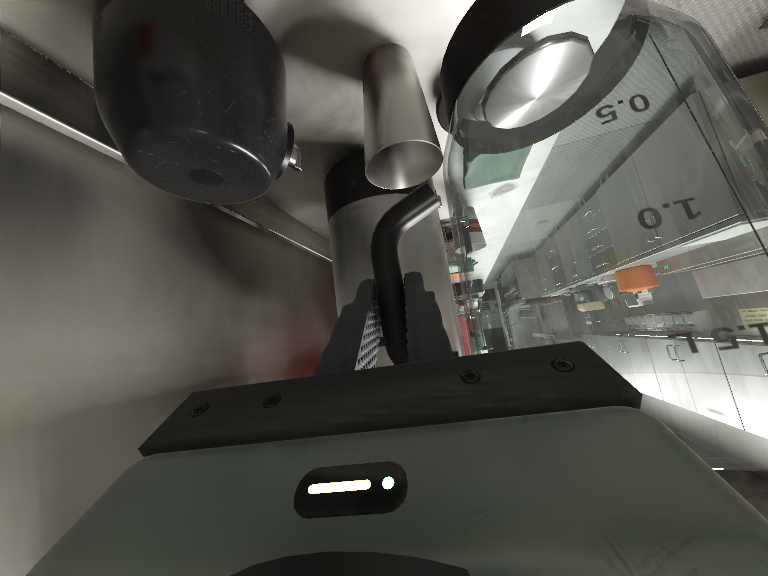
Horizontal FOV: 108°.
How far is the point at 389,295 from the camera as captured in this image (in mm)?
162

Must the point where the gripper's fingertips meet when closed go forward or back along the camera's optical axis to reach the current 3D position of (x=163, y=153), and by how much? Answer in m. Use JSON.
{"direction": "forward", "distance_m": 0.053}

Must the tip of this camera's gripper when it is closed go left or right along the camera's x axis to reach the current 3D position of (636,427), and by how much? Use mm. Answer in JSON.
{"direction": "right", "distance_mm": 36}

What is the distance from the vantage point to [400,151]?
1.216 feet

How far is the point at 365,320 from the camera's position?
0.13 meters

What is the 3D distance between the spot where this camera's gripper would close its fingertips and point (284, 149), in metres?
0.23

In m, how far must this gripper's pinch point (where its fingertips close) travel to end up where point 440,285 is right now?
0.29

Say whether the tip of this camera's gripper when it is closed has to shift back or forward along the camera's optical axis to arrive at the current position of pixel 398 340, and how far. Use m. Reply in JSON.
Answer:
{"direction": "back", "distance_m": 0.029}

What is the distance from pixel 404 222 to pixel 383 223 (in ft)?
0.04

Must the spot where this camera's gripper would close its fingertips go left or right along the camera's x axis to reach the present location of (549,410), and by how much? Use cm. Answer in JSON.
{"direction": "right", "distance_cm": 2.7}

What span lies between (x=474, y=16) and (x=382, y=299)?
154mm

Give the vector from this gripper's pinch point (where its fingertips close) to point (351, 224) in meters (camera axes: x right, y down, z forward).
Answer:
(-0.062, -0.112, 0.288)

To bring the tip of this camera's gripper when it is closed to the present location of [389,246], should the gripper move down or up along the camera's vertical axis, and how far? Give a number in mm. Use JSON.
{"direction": "up", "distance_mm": 28}

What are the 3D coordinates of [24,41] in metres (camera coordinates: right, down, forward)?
(-0.353, -0.242, 0.271)

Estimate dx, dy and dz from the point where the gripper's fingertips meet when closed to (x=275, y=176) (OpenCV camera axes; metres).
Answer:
(-0.129, -0.129, 0.126)

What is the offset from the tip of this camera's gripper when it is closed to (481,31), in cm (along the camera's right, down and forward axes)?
(4.2, -13.0, -4.9)

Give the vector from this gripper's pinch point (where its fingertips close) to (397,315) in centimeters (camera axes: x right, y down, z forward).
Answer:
(0.2, 1.3, -2.6)

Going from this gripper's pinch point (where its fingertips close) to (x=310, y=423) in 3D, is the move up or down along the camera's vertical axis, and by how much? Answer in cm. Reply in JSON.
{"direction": "down", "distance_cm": 2.8}

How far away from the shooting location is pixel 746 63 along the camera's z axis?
1.55 meters
